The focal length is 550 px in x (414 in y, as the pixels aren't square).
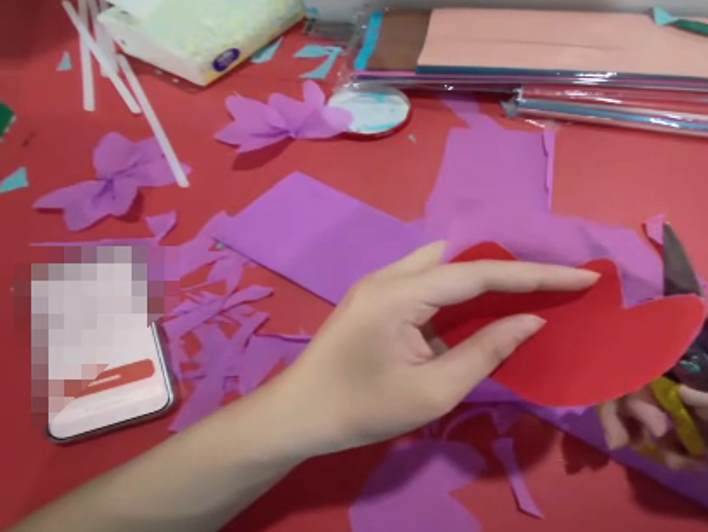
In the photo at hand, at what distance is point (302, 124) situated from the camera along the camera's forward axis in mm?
444

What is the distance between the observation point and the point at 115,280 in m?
0.394

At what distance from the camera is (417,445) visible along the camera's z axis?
31.7 centimetres

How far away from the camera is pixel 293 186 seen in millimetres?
420

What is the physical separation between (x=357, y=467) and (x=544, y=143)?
1.062 feet

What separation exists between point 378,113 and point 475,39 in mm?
108

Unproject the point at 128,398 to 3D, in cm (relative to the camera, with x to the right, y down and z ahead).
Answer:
(-12.8, 10.3, 35.4)

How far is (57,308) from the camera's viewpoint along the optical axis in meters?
0.409

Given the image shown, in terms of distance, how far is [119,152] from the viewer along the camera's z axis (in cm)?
46.3

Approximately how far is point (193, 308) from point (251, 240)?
7.1 cm

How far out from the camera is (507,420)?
0.311m

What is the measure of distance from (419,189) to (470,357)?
0.833 feet

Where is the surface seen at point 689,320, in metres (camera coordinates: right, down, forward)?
(0.109, 0.024, 0.163)

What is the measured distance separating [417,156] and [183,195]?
177mm

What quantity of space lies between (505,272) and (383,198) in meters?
0.243

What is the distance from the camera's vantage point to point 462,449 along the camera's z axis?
311 mm

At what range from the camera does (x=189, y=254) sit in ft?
1.331

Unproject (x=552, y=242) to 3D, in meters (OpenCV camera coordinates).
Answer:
(0.068, -0.011, 0.179)
